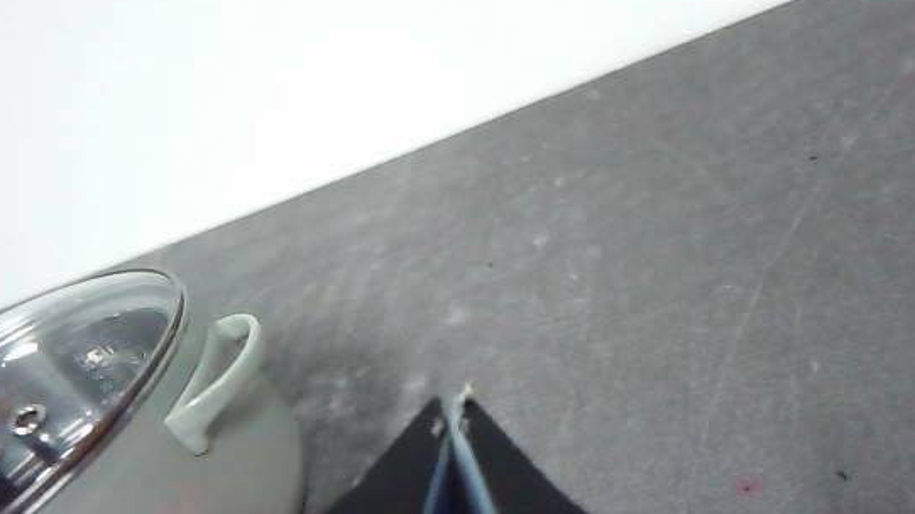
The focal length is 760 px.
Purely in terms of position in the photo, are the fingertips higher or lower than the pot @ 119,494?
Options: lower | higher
higher
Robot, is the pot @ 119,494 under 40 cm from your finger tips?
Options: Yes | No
Yes
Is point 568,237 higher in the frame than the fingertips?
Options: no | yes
yes
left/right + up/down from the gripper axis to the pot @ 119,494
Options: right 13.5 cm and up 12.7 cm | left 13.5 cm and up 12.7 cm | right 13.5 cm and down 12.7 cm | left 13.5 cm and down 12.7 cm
left 13.5 cm and down 12.7 cm
